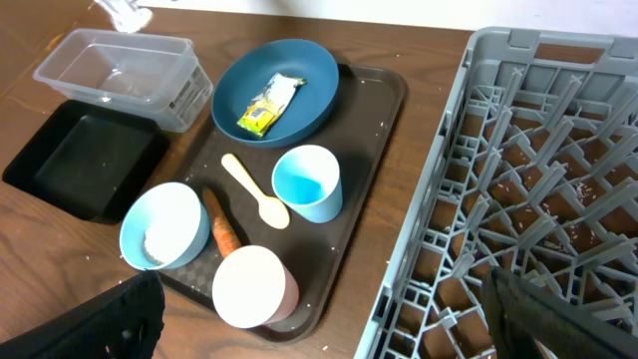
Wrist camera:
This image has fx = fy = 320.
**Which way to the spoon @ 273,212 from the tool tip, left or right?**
Left for the spoon @ 273,212.

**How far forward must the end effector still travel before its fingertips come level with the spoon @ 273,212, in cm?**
Something like 30.3 cm.

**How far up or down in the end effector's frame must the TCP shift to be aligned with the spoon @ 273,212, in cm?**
It's 15.1 cm down in the gripper's frame.

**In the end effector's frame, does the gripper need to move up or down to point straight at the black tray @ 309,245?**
Go down.

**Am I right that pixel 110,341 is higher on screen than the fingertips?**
No.

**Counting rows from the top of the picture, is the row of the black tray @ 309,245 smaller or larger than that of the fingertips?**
The row number is smaller for the black tray @ 309,245.

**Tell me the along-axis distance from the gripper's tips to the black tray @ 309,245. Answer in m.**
0.262 m from the fingertips.

